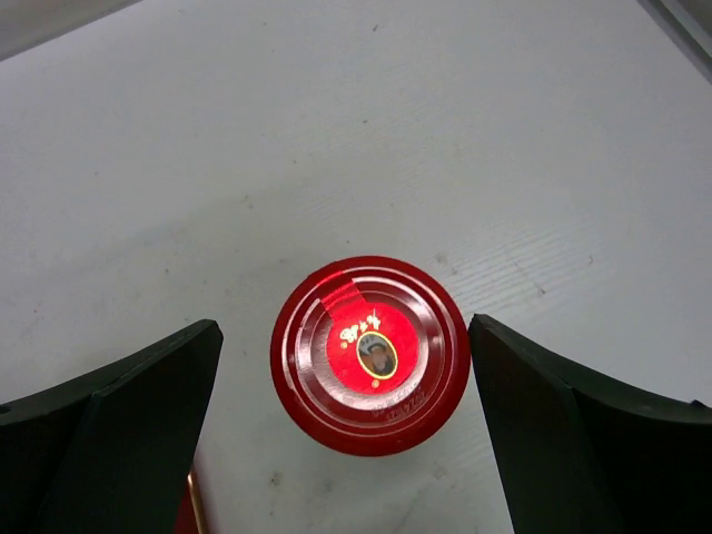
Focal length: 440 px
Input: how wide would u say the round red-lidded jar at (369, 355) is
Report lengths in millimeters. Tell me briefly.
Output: Edge to edge, the round red-lidded jar at (369, 355) spans 66 millimeters.
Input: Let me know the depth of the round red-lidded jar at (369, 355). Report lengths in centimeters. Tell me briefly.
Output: The round red-lidded jar at (369, 355) lies at roughly 14.3 centimeters from the camera.
